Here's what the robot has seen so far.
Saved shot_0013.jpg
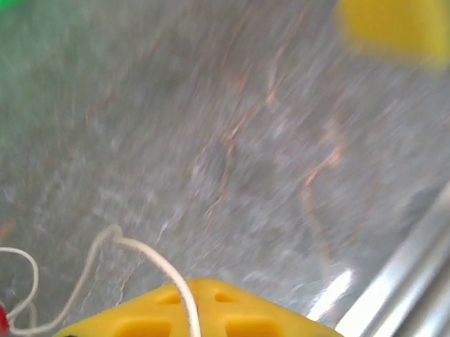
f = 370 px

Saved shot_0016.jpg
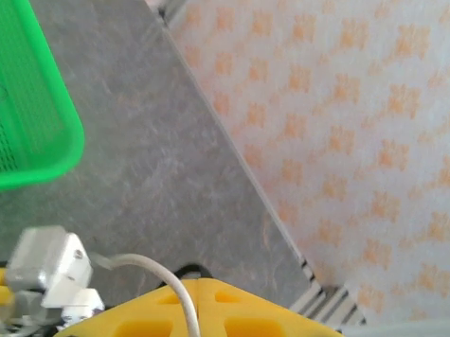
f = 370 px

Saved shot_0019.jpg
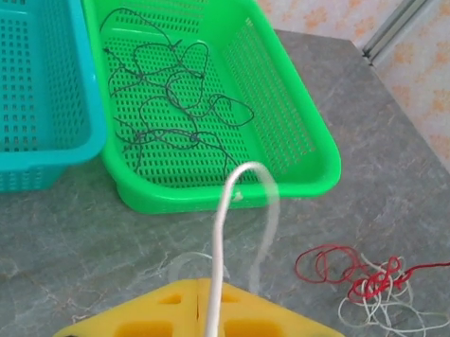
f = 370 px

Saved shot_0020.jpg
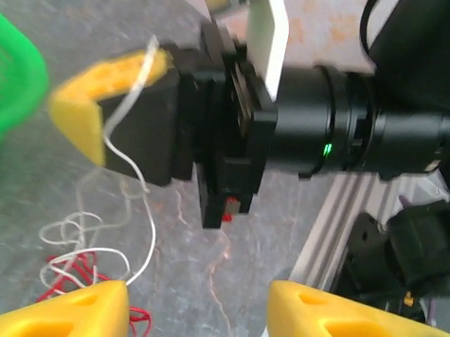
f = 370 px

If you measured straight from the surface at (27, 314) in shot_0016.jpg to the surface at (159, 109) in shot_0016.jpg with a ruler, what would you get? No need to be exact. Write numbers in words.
fifty centimetres
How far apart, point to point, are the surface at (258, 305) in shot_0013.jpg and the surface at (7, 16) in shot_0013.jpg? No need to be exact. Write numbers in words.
twenty-eight centimetres
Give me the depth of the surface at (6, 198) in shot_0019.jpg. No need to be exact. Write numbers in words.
thirty-four centimetres
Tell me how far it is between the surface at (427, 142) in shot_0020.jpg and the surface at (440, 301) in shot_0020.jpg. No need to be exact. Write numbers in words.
forty-five centimetres
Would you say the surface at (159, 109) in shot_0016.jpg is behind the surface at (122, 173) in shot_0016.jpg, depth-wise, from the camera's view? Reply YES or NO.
YES
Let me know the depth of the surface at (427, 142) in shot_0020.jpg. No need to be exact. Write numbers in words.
nineteen centimetres
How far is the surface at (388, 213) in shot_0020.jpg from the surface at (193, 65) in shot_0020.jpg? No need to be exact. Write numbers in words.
fifty-one centimetres
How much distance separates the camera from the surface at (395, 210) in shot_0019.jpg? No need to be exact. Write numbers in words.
fifty-seven centimetres
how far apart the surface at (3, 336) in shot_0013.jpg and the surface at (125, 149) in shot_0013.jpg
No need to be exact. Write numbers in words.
thirteen centimetres
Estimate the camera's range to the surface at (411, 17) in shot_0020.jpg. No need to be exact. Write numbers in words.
fifteen centimetres
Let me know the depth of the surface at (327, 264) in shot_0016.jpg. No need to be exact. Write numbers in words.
seventy-eight centimetres
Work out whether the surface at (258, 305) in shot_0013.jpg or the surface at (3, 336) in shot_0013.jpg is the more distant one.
the surface at (3, 336) in shot_0013.jpg
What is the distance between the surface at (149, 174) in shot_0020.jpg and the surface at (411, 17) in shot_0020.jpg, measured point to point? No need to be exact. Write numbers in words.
thirteen centimetres
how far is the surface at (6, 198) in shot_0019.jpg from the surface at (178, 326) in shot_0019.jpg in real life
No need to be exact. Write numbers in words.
thirty-four centimetres
